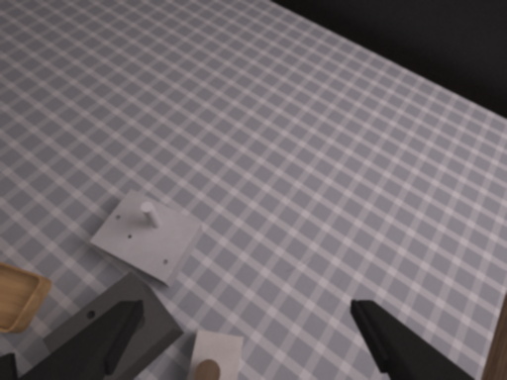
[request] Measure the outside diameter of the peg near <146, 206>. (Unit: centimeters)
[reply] 1.1
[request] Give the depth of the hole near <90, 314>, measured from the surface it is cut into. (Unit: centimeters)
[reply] 1.0
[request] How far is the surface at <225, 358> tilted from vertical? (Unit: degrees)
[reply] 90
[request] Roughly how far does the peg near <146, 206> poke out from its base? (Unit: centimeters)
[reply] 4.4
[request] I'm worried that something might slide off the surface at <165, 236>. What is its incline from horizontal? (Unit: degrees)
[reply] 0
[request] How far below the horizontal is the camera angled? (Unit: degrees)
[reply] 62
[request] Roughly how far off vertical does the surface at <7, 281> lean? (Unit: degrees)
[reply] 90
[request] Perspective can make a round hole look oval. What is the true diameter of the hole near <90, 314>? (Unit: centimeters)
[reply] 0.6
